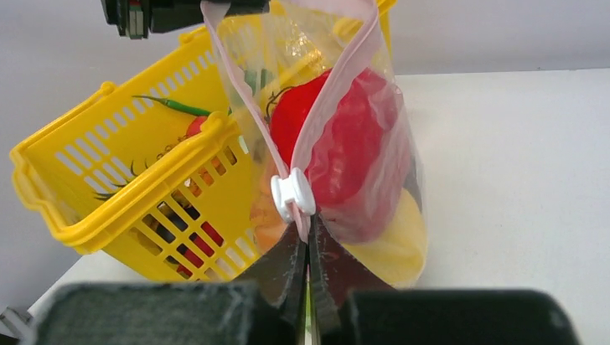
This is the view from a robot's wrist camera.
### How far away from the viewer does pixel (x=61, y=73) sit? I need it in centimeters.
~64.1 cm.

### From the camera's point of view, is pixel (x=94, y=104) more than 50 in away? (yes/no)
No.

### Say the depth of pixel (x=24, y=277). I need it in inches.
~25.5 in.

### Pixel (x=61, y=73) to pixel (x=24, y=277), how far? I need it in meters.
~0.372 m.

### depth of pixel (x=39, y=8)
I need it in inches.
~23.9 in.

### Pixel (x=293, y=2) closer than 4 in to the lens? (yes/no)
No.

